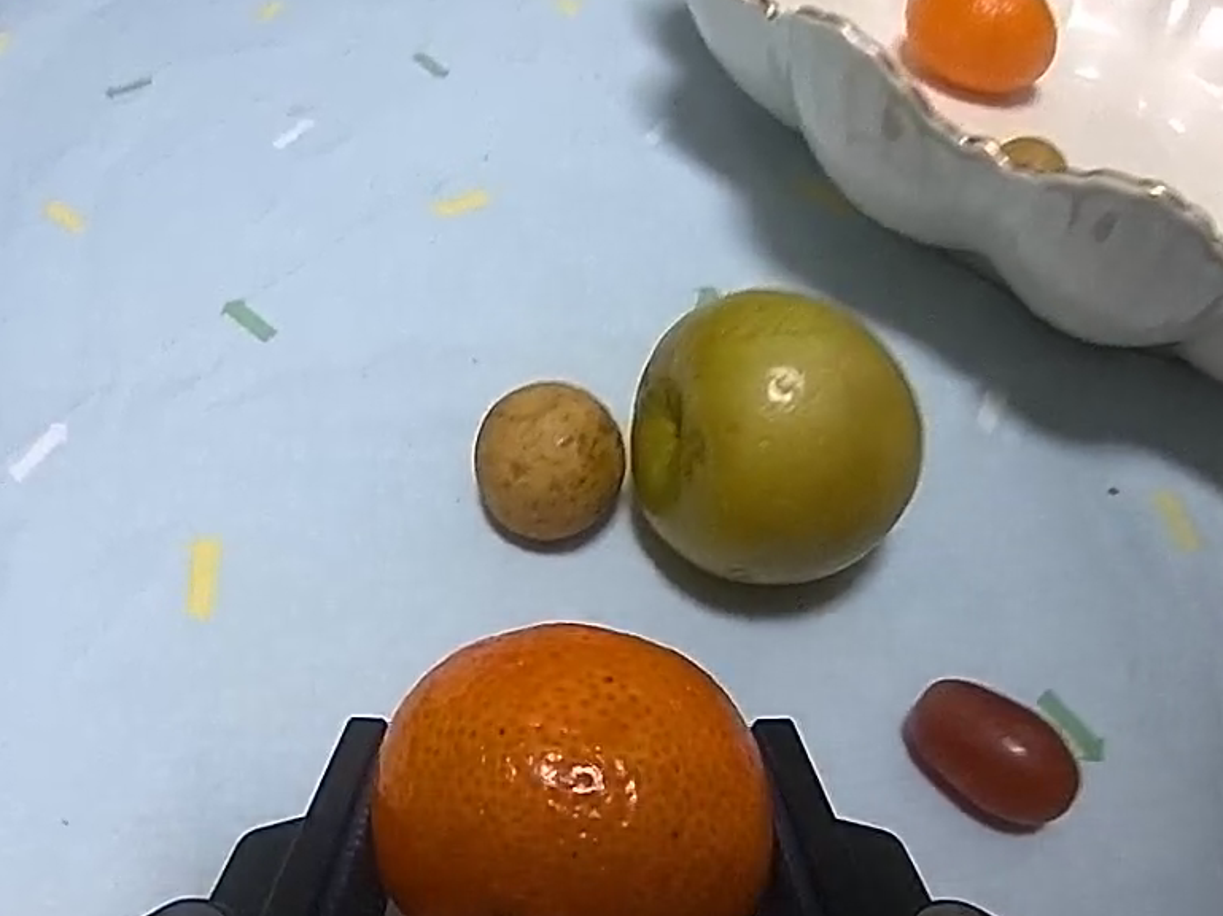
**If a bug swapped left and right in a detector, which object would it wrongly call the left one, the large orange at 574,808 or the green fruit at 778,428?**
the green fruit

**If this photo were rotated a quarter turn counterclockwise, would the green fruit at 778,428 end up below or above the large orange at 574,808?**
above

